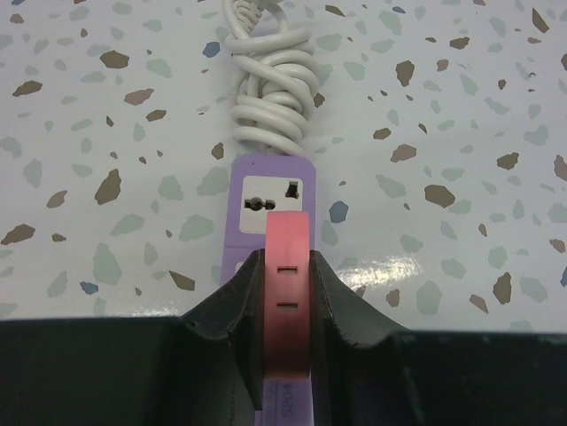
depth of the point at column 91, row 278
[mm]
=> 205mm from the camera.
For the log: distance between the point at column 339, row 212 and the point at column 91, row 278 (mm)?
=> Somewhere around 156mm.
Any idea how far the point at column 243, row 118 is from the point at column 330, row 27 (mm)?
=> Straight line: 131mm.
Check which of the point at column 291, row 387 and the point at column 165, row 106 is farther from the camera.
=> I think the point at column 165, row 106.
What's the 3D distance the point at column 291, row 387 to the point at column 129, row 290 (mm)?
=> That's roughly 110mm.
